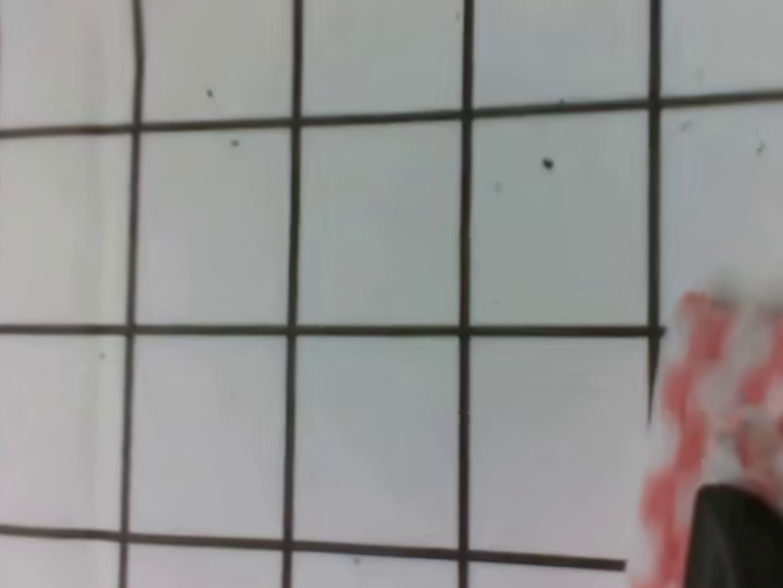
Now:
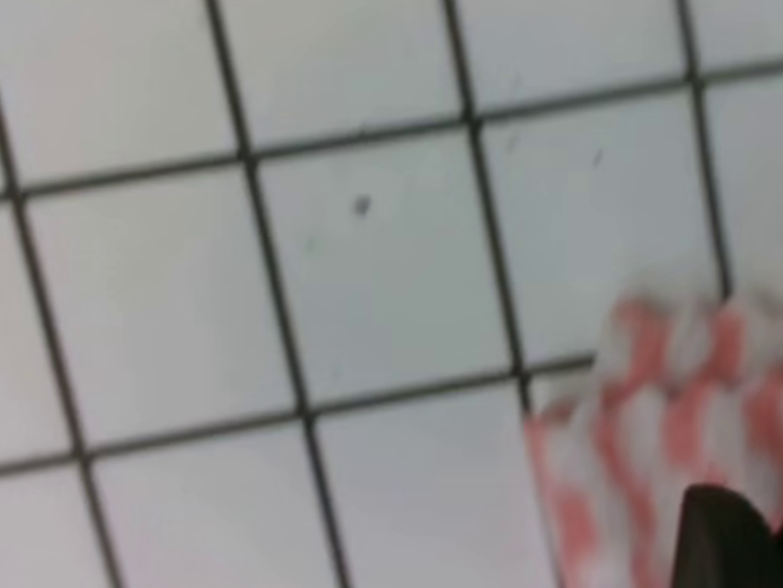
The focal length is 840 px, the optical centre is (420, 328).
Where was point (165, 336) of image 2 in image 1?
[371, 244]
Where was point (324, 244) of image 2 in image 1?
[509, 192]
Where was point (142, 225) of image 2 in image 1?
[375, 156]
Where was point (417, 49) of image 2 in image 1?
[620, 41]
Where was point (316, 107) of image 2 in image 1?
[527, 80]
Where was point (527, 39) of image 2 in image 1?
[719, 42]
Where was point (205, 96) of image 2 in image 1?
[444, 64]
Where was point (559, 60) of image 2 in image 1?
[745, 62]
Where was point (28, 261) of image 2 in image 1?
[290, 173]
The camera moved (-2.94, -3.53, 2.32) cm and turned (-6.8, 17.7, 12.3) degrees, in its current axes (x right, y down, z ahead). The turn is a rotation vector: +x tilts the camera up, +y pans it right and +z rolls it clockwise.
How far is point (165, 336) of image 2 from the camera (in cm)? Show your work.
Match in image 1: (371, 244)
Lens distortion: small
With the camera's turn undone = (371, 244) rotated by (6.8, -17.7, -12.3) degrees = (65, 175)
Parallax in y = 175 − 336 = -161 px
Pixels from centre = 175 − 328 = -153 px
Depth = (focal length × move down − pixels from centre × move ahead) / parallax = (840 × (-3.53) − (-153) × 2.32) / (-161) = (-2965.2 − (-354.96)) / (-161) = -2610.24 / (-161) = 16.2 cm
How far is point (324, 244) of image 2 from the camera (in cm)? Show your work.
Match in image 1: (509, 192)
Lens distortion: small
With the camera's turn undone = (509, 192) rotated by (6.8, -17.7, -12.3) degrees = (203, 95)
Parallax in y = 95 − 244 = -149 px
Pixels from centre = 95 − 328 = -233 px
Depth = (focal length × move down − pixels from centre × move ahead) / parallax = (840 × (-3.53) − (-233) × 2.32) / (-149) = (-2965.2 − (-540.56)) / (-149) = -2424.64 / (-149) = 16.3 cm
